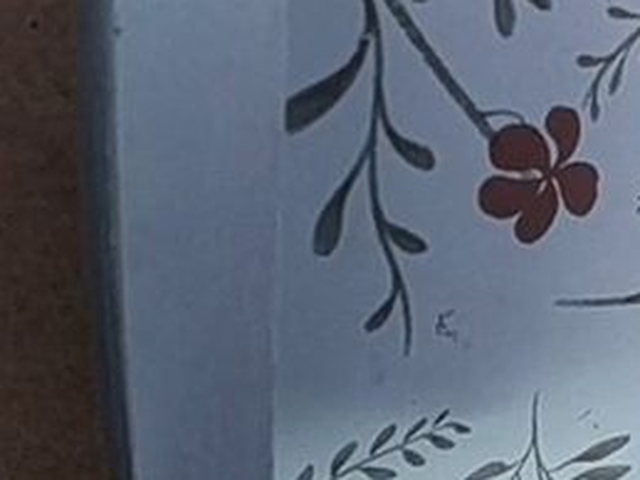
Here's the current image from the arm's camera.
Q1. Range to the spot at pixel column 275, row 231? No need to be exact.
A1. about 0.10 metres

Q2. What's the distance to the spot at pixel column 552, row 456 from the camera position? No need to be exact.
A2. about 0.13 metres

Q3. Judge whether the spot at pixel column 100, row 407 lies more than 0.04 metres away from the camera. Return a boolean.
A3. true

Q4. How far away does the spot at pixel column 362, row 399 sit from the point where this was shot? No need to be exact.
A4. about 0.11 metres

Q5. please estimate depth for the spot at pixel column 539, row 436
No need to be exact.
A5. about 0.13 metres

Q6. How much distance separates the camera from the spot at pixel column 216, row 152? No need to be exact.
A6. about 0.08 metres

